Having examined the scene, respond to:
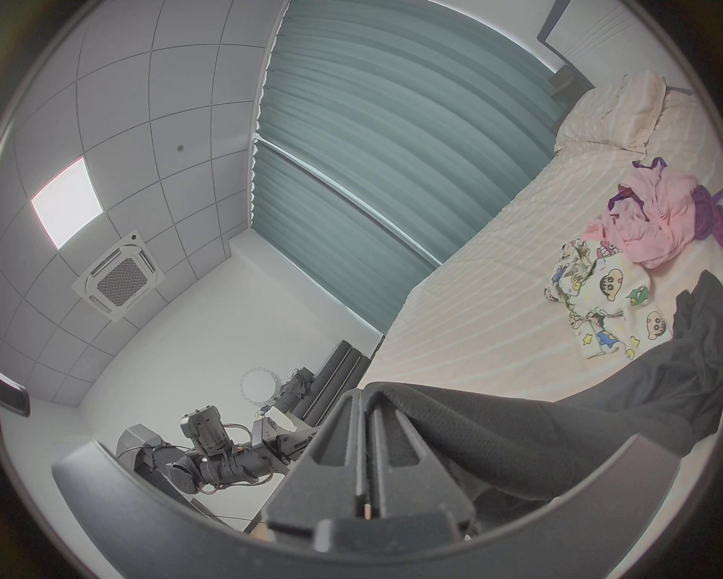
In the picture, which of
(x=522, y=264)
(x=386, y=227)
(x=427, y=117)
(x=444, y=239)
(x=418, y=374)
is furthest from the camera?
(x=386, y=227)

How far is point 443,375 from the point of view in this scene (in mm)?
565

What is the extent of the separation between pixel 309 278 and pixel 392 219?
1731 mm

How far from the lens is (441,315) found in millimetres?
886

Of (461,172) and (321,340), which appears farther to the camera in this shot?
(321,340)

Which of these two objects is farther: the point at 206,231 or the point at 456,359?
the point at 206,231

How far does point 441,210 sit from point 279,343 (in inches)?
103.80

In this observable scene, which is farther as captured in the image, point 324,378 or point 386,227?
point 324,378

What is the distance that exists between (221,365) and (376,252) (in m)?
2.544

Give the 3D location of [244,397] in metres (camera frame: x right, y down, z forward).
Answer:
(-1.539, 1.418, 2.156)

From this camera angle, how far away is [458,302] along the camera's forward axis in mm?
813

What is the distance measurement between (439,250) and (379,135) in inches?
44.50

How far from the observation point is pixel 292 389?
2.131m

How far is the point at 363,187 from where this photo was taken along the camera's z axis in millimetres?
1696

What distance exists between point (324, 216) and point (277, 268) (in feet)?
4.158

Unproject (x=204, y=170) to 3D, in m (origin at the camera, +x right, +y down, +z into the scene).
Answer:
(-1.753, -1.328, 1.598)

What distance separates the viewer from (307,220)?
2314 mm

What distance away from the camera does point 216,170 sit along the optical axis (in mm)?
1750

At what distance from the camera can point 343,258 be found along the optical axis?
95.39 inches

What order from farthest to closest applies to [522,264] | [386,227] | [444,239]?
[386,227], [444,239], [522,264]

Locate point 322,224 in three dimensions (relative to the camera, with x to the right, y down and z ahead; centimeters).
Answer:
(-45.1, -77.7, 222.2)

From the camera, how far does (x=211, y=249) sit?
2538 mm

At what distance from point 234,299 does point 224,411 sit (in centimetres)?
163.1
